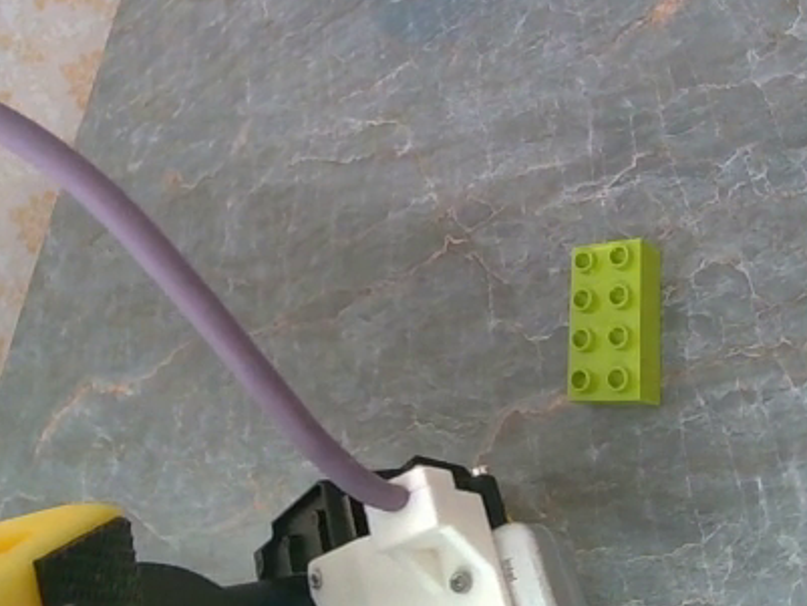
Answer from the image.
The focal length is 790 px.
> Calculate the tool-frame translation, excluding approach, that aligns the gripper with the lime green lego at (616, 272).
right 3.8 cm and down 7.4 cm
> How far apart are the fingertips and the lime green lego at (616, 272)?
approx 22.4 cm
